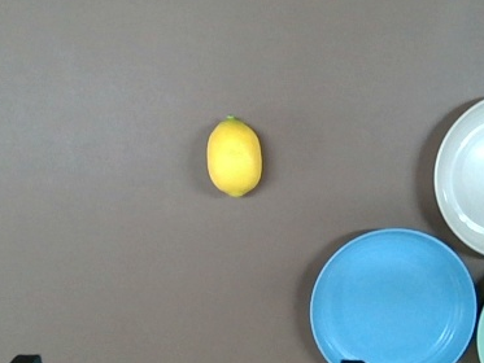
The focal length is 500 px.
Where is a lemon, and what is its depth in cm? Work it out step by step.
Location: (235, 156)
Edges: (234, 117), (234, 196)
Apparent size = 196 - 117 = 79 px
Real size ≈ 8.9 cm
Depth = focal length * real size / apparent size = 500 * 8.9 / 79 = 56.3 cm
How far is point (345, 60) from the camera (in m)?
0.601
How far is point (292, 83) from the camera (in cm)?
60.5
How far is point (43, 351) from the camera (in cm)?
63.5
